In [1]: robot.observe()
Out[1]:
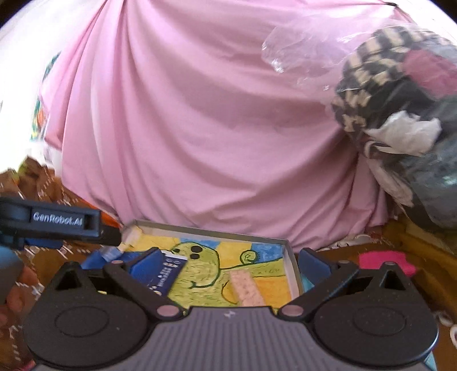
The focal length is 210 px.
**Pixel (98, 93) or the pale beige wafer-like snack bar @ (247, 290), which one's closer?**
The pale beige wafer-like snack bar @ (247, 290)

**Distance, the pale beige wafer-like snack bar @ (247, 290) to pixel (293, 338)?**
0.269 m

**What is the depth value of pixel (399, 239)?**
0.371 m

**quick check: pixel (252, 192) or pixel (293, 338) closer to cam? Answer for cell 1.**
Pixel (293, 338)

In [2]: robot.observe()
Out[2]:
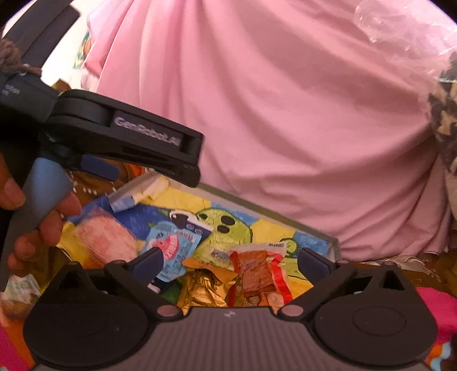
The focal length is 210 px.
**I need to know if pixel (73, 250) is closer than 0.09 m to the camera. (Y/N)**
N

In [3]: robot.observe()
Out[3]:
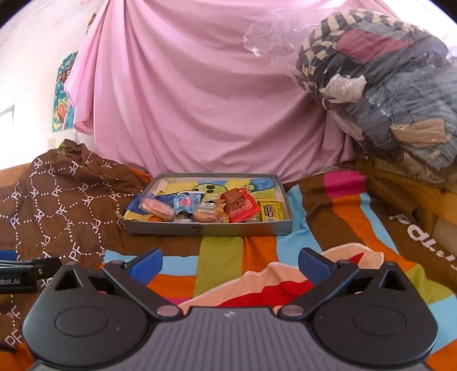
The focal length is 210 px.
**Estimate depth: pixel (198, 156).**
0.612 m

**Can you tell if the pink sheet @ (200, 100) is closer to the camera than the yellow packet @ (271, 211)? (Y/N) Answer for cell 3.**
N

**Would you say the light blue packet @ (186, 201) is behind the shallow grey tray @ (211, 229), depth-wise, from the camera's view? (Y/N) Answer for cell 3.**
Y

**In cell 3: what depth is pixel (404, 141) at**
0.296 m

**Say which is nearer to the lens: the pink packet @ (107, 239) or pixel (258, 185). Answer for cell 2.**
The pink packet @ (107, 239)

